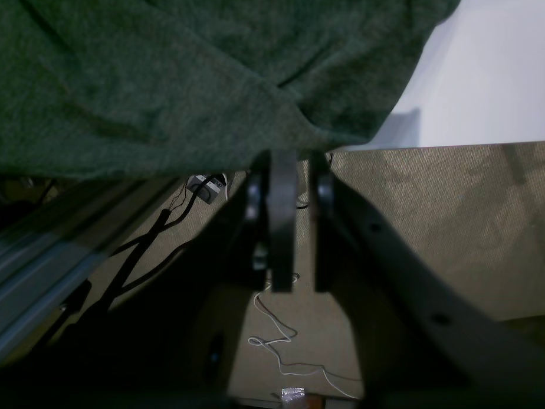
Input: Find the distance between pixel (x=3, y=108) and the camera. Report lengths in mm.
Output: 178
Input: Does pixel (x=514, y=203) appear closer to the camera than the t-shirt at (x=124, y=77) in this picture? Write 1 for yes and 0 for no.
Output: 0
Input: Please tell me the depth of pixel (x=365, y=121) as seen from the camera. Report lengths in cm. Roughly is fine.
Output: 15
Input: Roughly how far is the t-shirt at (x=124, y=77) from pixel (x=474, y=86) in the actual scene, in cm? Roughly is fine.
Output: 16
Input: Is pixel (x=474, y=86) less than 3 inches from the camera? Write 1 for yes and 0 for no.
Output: 0
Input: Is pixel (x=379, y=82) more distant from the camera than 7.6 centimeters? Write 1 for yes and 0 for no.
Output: 1
